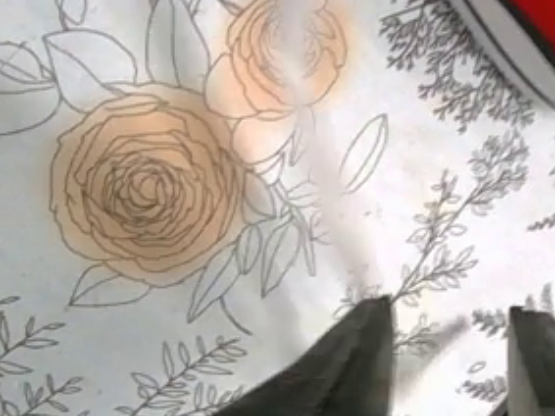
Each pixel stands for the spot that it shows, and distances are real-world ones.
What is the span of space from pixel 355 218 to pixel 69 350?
0.068 metres

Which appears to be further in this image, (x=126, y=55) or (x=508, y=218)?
(x=508, y=218)

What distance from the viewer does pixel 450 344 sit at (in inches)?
8.68

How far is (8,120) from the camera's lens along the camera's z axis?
0.565 feet

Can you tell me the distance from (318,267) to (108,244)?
4.8cm

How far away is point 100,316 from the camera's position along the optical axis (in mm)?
186

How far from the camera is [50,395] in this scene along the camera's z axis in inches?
7.33

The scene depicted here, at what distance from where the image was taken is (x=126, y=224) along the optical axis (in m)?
0.184

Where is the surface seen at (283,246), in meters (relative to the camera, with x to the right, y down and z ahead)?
(0.002, 0.009, 0.197)

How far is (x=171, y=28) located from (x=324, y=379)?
0.317 feet

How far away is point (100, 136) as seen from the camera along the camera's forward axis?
0.586 feet

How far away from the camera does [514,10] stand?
0.169m

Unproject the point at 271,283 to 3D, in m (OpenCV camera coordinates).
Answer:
(-0.001, 0.017, 0.198)

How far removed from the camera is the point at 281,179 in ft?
0.636

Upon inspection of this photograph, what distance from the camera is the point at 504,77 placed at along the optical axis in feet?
0.685

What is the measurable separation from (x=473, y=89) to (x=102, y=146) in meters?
0.088

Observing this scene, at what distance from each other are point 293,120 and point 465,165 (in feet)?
0.158

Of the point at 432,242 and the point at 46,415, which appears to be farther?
the point at 432,242

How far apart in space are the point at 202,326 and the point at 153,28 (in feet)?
0.213

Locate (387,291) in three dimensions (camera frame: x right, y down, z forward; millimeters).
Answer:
(28, 21, 210)
